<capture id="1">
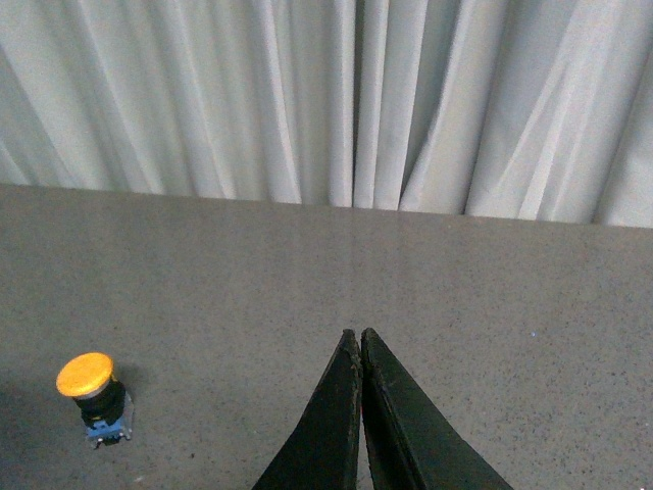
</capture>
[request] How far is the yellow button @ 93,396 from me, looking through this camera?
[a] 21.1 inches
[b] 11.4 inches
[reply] b
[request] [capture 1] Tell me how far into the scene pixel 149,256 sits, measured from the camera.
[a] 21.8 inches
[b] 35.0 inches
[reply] a
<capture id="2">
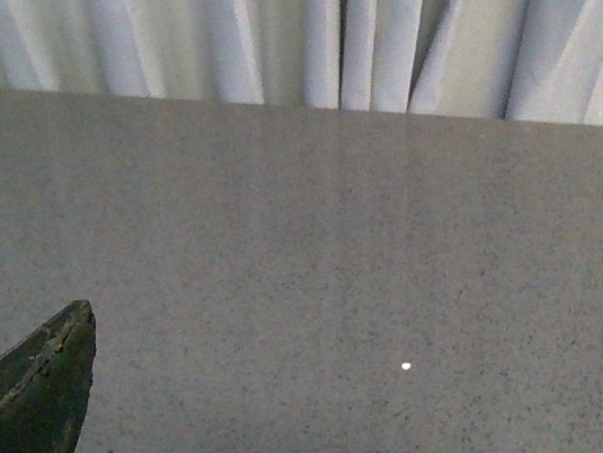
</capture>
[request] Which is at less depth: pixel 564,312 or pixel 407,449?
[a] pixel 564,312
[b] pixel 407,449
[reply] b
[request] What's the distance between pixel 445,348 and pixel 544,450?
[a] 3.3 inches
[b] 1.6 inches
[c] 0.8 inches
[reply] a
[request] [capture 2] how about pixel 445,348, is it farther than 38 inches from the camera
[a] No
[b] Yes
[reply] a
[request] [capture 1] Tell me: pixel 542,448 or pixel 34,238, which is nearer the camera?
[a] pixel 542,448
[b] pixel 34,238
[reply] a
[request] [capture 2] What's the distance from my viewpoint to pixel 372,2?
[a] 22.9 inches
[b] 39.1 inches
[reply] a
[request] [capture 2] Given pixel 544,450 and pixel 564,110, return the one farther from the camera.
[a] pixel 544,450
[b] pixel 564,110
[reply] b
